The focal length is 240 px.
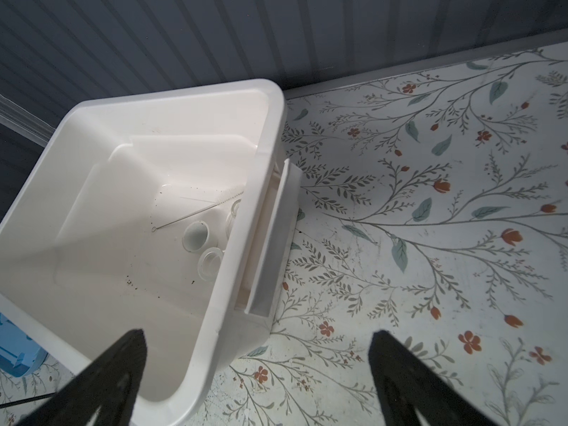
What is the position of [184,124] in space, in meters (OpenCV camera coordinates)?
(-0.112, -0.093, 0.254)

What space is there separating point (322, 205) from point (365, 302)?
122mm

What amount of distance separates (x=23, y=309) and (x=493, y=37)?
622mm

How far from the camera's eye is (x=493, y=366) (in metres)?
0.23

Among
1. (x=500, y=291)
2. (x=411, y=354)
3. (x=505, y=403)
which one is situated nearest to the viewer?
(x=411, y=354)

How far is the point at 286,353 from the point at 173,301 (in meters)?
0.18

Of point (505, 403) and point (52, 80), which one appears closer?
point (505, 403)

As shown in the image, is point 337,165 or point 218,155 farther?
point 337,165

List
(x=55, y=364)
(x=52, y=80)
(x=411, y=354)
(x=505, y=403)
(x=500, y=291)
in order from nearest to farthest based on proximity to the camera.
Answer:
(x=411, y=354)
(x=505, y=403)
(x=500, y=291)
(x=55, y=364)
(x=52, y=80)

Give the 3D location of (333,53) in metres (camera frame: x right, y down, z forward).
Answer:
(0.077, -0.239, 0.385)

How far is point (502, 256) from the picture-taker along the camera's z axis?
0.845 feet

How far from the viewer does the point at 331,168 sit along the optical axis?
34.5cm

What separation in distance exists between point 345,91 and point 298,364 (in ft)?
1.20

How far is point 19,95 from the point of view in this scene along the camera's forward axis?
0.51 meters

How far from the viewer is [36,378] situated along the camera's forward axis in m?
0.36

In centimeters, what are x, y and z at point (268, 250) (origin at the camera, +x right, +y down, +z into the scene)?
(-1.0, 2.1, 14.4)

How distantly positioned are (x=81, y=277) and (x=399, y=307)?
0.40 meters

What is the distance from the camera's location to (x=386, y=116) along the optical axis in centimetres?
34.8

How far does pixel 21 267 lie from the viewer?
9.44 inches

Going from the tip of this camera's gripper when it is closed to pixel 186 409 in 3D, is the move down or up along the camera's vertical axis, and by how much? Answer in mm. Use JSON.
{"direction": "down", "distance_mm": 49}

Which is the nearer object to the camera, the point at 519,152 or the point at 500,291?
the point at 500,291

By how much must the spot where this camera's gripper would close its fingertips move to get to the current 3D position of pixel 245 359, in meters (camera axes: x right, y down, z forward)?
(-0.037, 0.117, 0.194)

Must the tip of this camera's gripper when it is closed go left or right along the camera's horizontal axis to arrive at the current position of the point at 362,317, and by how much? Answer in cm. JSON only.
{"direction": "right", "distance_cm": 9.4}

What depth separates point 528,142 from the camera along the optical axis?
0.940ft

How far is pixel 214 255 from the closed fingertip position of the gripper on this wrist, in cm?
17.7

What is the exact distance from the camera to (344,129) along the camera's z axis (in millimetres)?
361

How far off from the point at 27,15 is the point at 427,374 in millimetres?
650
